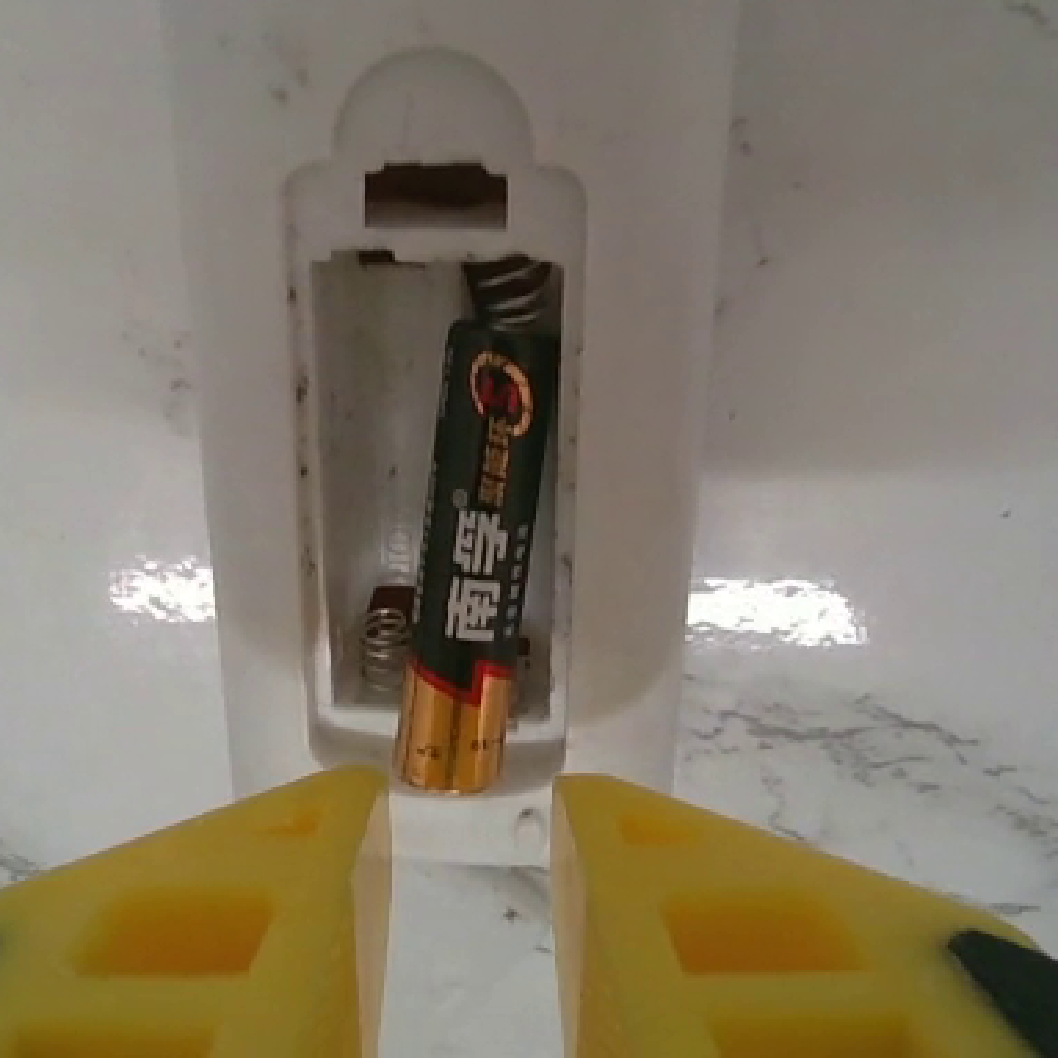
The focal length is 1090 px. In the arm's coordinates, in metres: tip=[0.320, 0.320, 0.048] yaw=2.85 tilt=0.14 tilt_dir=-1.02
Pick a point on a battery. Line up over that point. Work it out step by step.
Battery: at (473, 564)
Spot straight below the gripper: (486, 742)
Offset right in the picture ≈ -0.002 m
Offset up in the picture ≈ 0.018 m
Picture right, in the arm's axes = (cos(yaw), sin(yaw)) = (cos(2.85), sin(2.85)) = (-0.958, 0.287)
Picture up, in the arm's axes = (-sin(yaw), cos(yaw)) = (-0.287, -0.958)
Move = offset right × picture right + offset up × picture up = -0.002 × (-0.958, 0.287) + 0.018 × (-0.287, -0.958) = (-0.003, -0.018) m
Goal = tip + move = (0.320, 0.320) + (-0.003, -0.018) = (0.317, 0.302) m
Distance to move = √((-0.003)² + (-0.018)²) = 0.018 m
Lined up already (within 0.02 m)? 0.018 < 0.02, so yes
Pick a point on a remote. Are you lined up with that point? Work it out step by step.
Remote: at (446, 147)
Spot straight below the gripper: (486, 742)
Offset right in the picture ≈ -0.004 m
Offset up in the picture ≈ 0.055 m
Picture right, in the arm's axes = (cos(yaw), sin(yaw)) = (cos(2.85), sin(2.85)) = (-0.958, 0.287)
Picture up, in the arm's axes = (-sin(yaw), cos(yaw)) = (-0.287, -0.958)
Move = offset right × picture right + offset up × picture up = -0.004 × (-0.958, 0.287) + 0.055 × (-0.287, -0.958) = (-0.012, -0.054) m
Goal = tip + move = (0.320, 0.320) + (-0.012, -0.054) = (0.308, 0.266) m
Distance to move = √((-0.012)² + (-0.054)²) = 0.055 m
Lined up (within 0.02 m)? 0.055 ≥ 0.02, so no
